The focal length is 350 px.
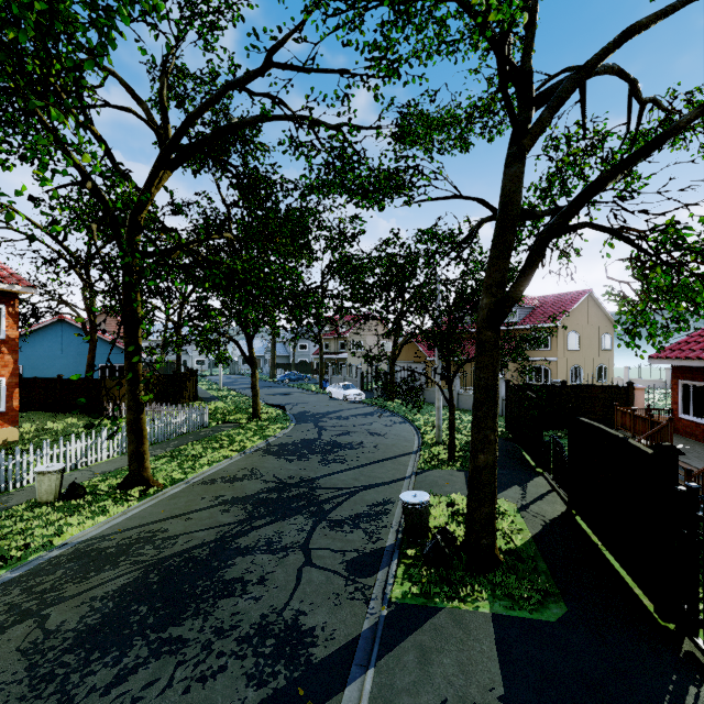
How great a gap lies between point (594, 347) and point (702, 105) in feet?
111

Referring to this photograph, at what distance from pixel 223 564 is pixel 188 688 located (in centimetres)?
256

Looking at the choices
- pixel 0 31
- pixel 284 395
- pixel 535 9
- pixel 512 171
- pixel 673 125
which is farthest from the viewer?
pixel 284 395

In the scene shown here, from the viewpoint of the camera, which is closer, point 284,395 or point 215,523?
point 215,523

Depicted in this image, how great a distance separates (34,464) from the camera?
1233cm

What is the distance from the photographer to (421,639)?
508cm

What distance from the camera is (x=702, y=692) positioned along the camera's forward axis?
4.19 meters

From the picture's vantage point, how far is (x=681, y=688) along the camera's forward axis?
13.9 ft

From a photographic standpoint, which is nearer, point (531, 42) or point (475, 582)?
point (475, 582)

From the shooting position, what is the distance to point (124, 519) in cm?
882

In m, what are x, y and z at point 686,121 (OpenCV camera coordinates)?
(4.32, -2.97, 4.54)

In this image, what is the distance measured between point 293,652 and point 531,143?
940cm

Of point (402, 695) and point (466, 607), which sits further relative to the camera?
point (466, 607)

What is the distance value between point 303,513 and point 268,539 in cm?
141

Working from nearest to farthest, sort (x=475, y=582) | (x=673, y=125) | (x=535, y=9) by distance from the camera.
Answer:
1. (x=673, y=125)
2. (x=475, y=582)
3. (x=535, y=9)

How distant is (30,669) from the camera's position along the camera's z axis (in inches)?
182

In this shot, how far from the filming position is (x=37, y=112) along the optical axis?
5039 mm

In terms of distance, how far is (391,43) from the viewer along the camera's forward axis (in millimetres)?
6938

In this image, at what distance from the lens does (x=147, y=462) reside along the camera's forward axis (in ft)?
35.4

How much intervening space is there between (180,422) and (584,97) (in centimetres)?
1865

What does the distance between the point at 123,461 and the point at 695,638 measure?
1549 cm

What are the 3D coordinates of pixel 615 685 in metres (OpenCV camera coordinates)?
(3.20, 4.05, 4.27)

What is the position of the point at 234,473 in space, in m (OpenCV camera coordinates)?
(-4.03, 4.18, 12.10)
